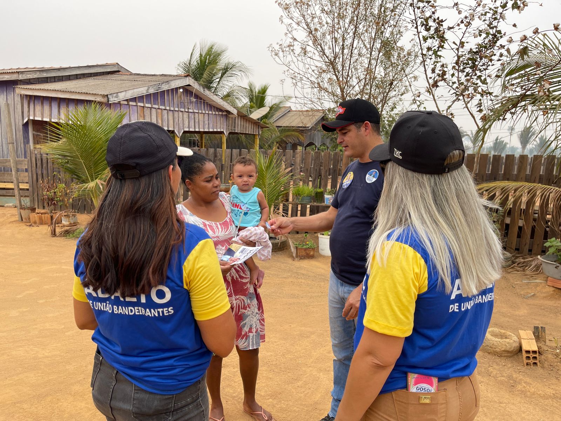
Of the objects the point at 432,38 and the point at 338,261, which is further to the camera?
the point at 432,38

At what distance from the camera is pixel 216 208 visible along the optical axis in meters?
2.85

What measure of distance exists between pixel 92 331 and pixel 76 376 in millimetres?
918

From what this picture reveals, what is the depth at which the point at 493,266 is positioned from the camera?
1.43 meters

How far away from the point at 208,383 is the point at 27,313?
10.8 feet

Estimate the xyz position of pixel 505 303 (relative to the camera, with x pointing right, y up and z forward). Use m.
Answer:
(3.09, -1.28, 5.60)

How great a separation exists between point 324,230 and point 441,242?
1927 millimetres

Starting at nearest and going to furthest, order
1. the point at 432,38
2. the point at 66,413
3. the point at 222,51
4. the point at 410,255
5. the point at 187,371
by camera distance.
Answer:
the point at 410,255
the point at 187,371
the point at 66,413
the point at 432,38
the point at 222,51

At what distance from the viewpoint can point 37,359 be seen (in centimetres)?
384

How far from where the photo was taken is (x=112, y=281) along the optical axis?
1413 millimetres

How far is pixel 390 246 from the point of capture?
1291 mm

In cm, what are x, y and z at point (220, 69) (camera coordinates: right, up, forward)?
(-351, 816, 2370)

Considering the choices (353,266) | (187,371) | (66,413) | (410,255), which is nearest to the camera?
(410,255)

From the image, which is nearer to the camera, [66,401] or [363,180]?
[363,180]

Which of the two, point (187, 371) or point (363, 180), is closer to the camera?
point (187, 371)

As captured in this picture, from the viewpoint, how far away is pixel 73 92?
34.1 feet

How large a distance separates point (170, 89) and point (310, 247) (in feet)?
26.8

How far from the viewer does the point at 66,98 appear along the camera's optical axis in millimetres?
10992

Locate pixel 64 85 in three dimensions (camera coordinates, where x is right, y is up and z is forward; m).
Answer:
(-6.35, 3.66, 12.01)

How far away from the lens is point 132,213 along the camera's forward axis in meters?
1.44

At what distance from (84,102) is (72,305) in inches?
304

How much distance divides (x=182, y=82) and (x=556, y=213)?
10885mm

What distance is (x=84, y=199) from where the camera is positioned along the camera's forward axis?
11023 millimetres
